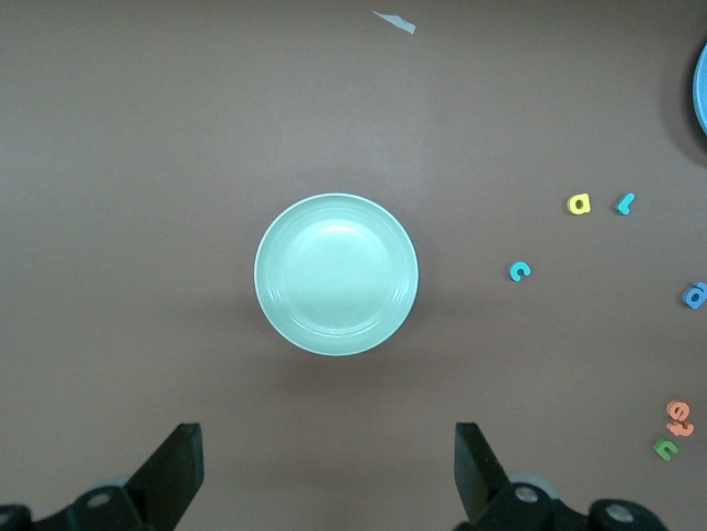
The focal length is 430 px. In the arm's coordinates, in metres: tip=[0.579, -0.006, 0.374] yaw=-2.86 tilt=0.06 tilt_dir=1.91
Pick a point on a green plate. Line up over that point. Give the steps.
Green plate: pixel (335, 259)
Going straight down, the gripper lands at: (347, 276)
Error right in the image ≈ -0.014 m
Error up in the image ≈ 0.022 m
Image right, in the arm's axes = (cos(yaw), sin(yaw)) = (cos(-2.86), sin(-2.86)) = (-0.961, -0.278)
Image up, in the arm's axes = (-sin(yaw), cos(yaw)) = (0.278, -0.961)
Move = error right × image right + error up × image up = -0.014 × (-0.961, -0.278) + 0.022 × (0.278, -0.961) = (0.020, -0.017) m
Target = tip + move = (0.579, -0.006) + (0.020, -0.017) = (0.599, -0.023) m
Length of the move = √(0.020² + (-0.017)²) = 0.026 m
Lined up to begin with (within 0.02 m)? 0.026 ≥ 0.02, so no
